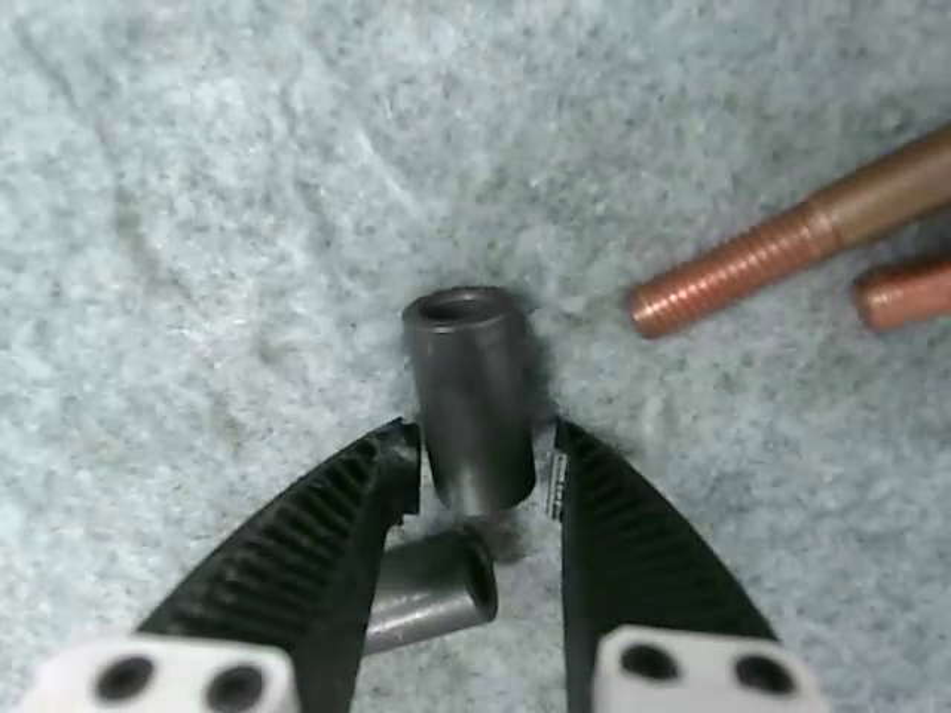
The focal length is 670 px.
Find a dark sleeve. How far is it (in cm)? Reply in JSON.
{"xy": [468, 392], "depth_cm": 10.8}
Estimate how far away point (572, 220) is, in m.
0.112
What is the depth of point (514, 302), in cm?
11.7
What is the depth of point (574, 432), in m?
0.124
